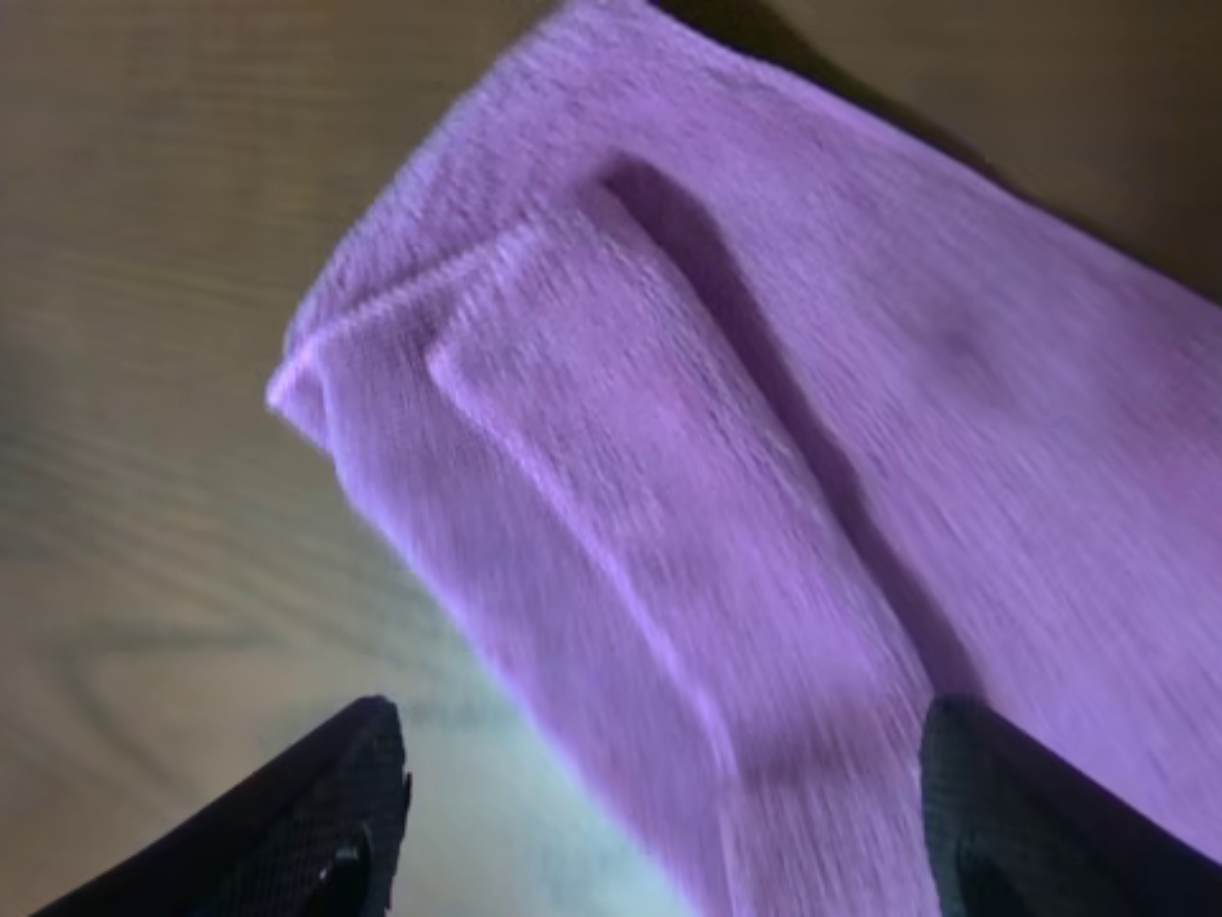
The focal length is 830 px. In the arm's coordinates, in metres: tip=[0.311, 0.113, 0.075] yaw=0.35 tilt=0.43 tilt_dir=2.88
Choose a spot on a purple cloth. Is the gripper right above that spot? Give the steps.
Purple cloth: at (803, 449)
Going straight down, the gripper lands at: (792, 554)
Offset right in the picture ≈ 0.000 m
Offset up in the picture ≈ 0.021 m
Picture right, in the arm's axes = (cos(yaw), sin(yaw)) = (cos(0.35), sin(0.35)) = (0.939, 0.343)
Picture up, in the arm's axes = (-sin(yaw), cos(yaw)) = (-0.343, 0.939)
Move = offset right × picture right + offset up × picture up = 0.000 × (0.939, 0.343) + 0.021 × (-0.343, 0.939) = (-0.007, 0.020) m
New position = tip + move = (0.311, 0.113) + (-0.007, 0.020) = (0.304, 0.133) m
Distance to move = √((-0.007)² + 0.020²) = 0.021 m
Lined up (within 0.02 m)? 0.021 ≥ 0.02, so no
